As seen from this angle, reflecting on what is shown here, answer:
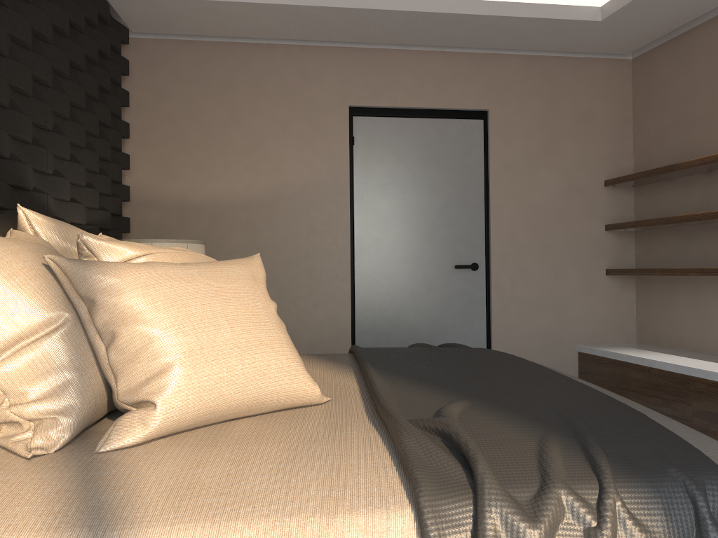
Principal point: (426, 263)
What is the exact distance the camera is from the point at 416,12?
372cm

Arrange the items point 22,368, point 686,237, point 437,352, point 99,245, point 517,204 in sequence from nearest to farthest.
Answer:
1. point 22,368
2. point 99,245
3. point 437,352
4. point 686,237
5. point 517,204

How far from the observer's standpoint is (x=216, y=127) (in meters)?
4.14

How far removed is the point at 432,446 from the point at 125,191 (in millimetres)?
3409

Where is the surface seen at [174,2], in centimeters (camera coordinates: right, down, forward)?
(-145, -150, 355)

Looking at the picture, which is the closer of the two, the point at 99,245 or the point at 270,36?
the point at 99,245

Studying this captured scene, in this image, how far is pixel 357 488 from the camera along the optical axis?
103 centimetres

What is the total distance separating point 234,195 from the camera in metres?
4.15

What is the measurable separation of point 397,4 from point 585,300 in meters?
2.41

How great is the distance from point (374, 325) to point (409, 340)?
0.27 m

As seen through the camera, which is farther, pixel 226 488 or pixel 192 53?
pixel 192 53

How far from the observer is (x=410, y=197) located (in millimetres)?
4384

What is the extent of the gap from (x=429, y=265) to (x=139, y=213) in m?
1.97

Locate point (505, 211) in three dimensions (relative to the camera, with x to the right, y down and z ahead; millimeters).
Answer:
(564, -367, 4433)

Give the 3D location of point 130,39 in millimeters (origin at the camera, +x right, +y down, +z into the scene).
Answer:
(-1949, -1473, 4064)

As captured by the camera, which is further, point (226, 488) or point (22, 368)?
point (22, 368)

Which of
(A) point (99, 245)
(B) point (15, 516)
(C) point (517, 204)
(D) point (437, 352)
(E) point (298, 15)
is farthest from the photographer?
(C) point (517, 204)

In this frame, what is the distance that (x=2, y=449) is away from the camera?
3.74 feet

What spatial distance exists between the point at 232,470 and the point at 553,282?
11.9 feet

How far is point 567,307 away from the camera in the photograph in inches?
177

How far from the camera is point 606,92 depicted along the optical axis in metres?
4.56

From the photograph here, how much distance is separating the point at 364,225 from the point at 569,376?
8.36 ft

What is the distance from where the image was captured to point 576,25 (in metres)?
3.95
